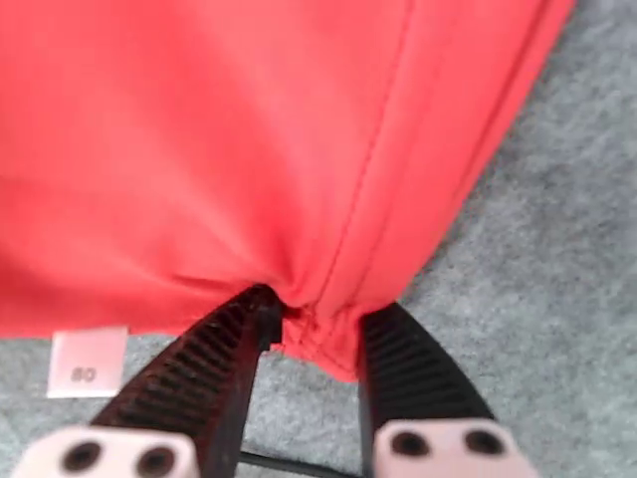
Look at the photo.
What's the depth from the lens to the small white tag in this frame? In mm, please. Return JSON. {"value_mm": 129}
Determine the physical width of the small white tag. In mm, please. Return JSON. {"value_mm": 19}
